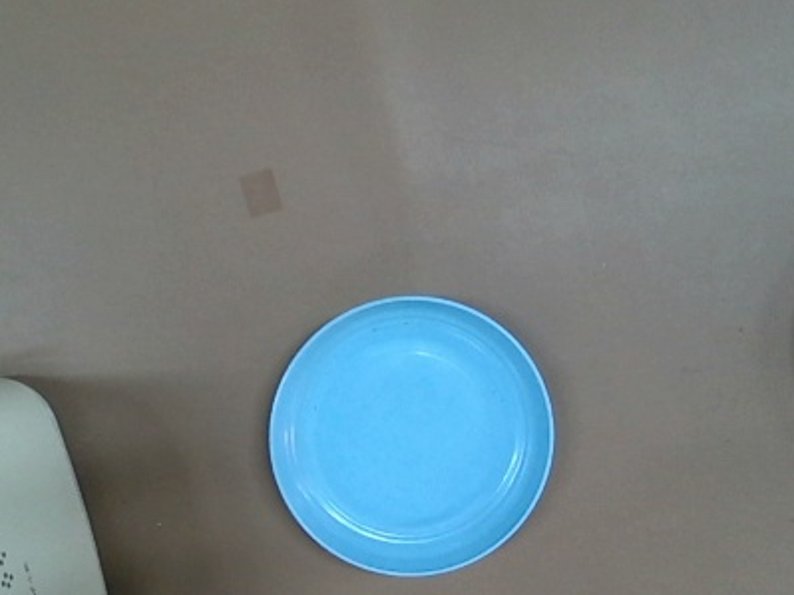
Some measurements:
the depth at the blue plate? Answer in centimetres. Answer in JSON. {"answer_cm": 55.1}
Check whether the width of the blue plate is under 9.4 centimeters. Answer in JSON. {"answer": false}
